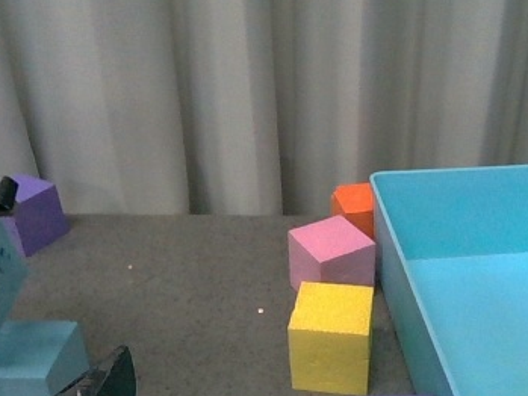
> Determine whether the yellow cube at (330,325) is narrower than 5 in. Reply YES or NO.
YES
